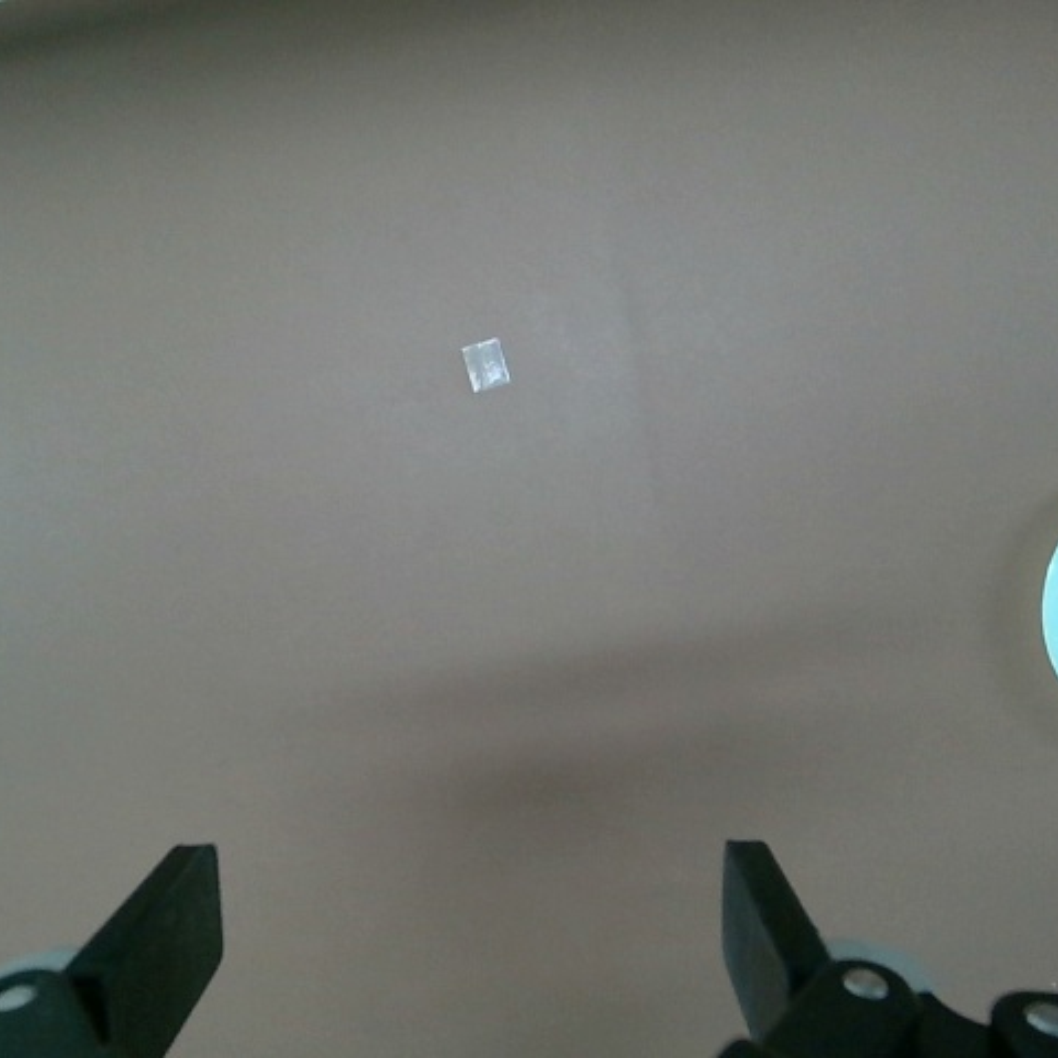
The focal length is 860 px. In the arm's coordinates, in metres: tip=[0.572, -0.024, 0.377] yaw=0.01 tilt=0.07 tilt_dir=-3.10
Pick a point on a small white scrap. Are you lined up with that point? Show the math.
Small white scrap: pixel (490, 366)
Spot straight below the gripper: (554, 581)
Gap right in the image ≈ -0.040 m
Gap up in the image ≈ 0.136 m
Image right, in the arm's axes = (cos(yaw), sin(yaw)) = (cos(0.01), sin(0.01)) = (1.000, 0.010)
Image up, in the arm's axes = (-sin(yaw), cos(yaw)) = (-0.010, 1.000)
Move = gap right × image right + gap up × image up = -0.040 × (1.000, 0.010) + 0.136 × (-0.010, 1.000) = (-0.041, 0.136) m
New position = tip + move = (0.572, -0.024) + (-0.041, 0.136) = (0.531, 0.112) m
Length of the move = √((-0.041)² + 0.136²) = 0.142 m
Lined up (within 0.02 m)? 0.142 ≥ 0.02, so no
